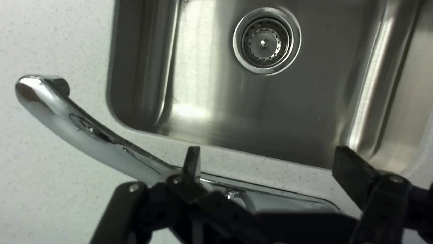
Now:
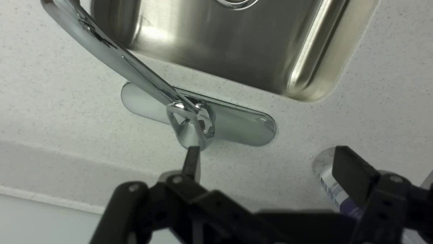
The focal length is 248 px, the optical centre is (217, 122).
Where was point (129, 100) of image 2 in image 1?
hidden
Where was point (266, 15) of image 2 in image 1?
[305, 76]
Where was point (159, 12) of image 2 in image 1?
[185, 88]
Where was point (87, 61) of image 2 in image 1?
hidden
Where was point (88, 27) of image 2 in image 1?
[72, 118]
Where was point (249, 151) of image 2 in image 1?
out of view
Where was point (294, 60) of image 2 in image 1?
[349, 123]
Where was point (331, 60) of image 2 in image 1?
[403, 120]
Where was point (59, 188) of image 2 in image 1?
out of view
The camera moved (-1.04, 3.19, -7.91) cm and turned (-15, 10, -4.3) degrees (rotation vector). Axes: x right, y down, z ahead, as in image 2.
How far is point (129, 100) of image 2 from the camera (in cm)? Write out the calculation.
In image 1: hidden, so can't triangulate
Depth ≈ 38.7 cm
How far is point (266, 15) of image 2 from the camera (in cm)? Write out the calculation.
In image 1: (305, 76)
Lens distortion: small
Without the rotation = (305, 76) rotated by (15, -10, 4.3) degrees = (269, 13)
Parallax in x = 269 − 266 = 3 px, too small to triangulate
Depth ≈ 49.2 cm
